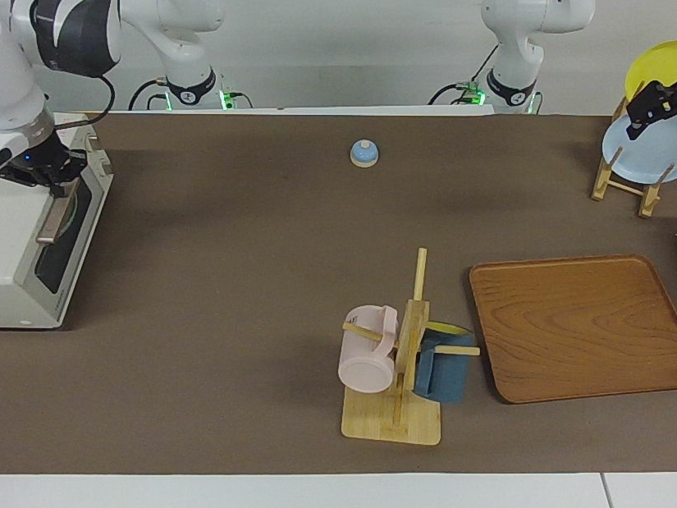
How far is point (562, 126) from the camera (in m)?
1.227
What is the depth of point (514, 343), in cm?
90.4
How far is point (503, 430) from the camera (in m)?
0.826
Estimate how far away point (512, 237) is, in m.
1.043
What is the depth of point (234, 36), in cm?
176.5
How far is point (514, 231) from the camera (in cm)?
105.1
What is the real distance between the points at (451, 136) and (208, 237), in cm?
61.1
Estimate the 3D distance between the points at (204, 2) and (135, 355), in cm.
72.8
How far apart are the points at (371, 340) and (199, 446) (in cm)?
35.2
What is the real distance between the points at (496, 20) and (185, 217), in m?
0.810
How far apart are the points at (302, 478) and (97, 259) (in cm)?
57.3
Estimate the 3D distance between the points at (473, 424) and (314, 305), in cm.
34.2
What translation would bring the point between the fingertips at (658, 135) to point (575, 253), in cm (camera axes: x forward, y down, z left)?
25.4, 19.9, 1.2
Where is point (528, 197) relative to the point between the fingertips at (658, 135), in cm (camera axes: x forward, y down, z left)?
33.7, 8.4, 7.7
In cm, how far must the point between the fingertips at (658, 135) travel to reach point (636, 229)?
36.0
